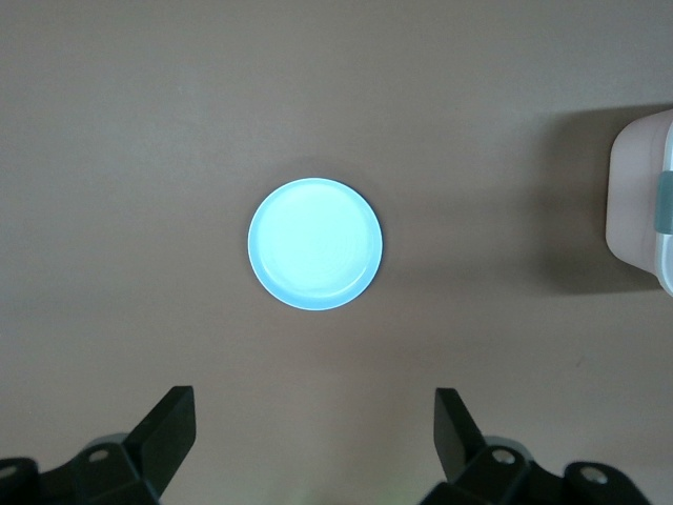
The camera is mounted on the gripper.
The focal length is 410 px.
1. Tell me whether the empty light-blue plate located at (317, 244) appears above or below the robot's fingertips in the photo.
Above.
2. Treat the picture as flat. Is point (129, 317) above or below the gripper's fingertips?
Above.
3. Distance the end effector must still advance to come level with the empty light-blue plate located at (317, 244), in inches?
16.6 inches.
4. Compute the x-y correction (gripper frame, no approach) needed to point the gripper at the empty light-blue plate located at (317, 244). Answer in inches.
Left by 0.9 inches, up by 1.7 inches.
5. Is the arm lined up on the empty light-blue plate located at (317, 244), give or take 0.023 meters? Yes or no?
No.
